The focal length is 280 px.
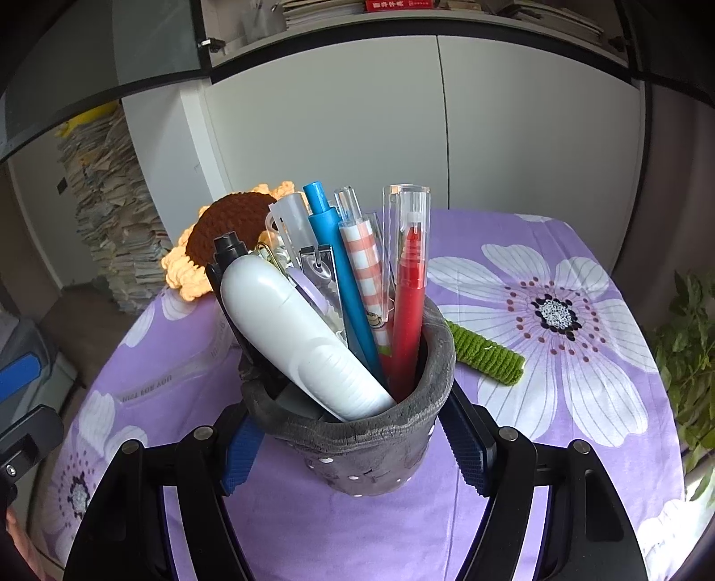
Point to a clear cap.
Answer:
(420,205)

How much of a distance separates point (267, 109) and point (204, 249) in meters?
0.41

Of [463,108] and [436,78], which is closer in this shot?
[436,78]

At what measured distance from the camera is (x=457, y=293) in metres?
0.24

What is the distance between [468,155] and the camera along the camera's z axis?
0.47 metres

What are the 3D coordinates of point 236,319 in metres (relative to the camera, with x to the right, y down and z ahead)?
(-0.027, 0.003, 0.059)

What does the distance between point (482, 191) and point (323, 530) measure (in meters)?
0.62

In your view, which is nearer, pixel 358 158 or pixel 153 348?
pixel 153 348

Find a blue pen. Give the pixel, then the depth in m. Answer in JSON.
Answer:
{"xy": [335, 250], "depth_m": 0.089}

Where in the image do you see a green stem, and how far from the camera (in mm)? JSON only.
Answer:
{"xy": [486, 355], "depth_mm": 164}

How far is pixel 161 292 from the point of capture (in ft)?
1.05

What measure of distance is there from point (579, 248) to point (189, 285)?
460 mm

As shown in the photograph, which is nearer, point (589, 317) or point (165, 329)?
point (589, 317)

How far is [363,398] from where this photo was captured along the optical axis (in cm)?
7.0

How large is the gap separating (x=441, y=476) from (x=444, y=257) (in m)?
0.22

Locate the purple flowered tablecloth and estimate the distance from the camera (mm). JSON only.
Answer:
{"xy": [558, 402], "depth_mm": 143}

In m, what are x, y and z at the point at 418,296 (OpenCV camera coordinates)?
(0.020, -0.003, 0.086)

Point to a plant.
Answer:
[688,366]

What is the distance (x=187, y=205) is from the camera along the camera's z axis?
1.923ft

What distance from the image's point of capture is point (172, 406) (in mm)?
184

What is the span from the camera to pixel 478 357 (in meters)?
0.17

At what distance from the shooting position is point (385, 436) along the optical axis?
0.06 meters

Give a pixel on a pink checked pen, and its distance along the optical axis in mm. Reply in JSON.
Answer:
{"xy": [367, 267], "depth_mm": 87}
